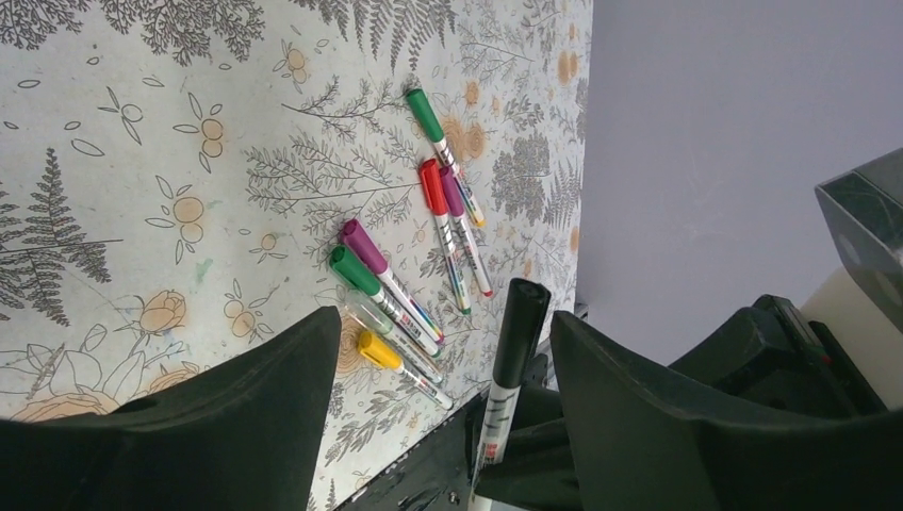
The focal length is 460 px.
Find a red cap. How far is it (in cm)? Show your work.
Position in the image: (430, 180)
Edges: (427, 159), (438, 214)
Apparent size = √((438 - 427)² + (214 - 159)²) = 56 px
Physical size ≈ 4.1 cm
Distance = focal length · physical size / apparent size = 460 · 4.1 / 56 = 33.7 cm
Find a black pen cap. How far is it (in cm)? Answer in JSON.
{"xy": [528, 295], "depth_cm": 13.4}
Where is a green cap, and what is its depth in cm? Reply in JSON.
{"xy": [346, 265], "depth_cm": 26.5}
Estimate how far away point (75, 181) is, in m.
0.158
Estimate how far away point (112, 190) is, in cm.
16.8
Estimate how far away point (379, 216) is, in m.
0.299
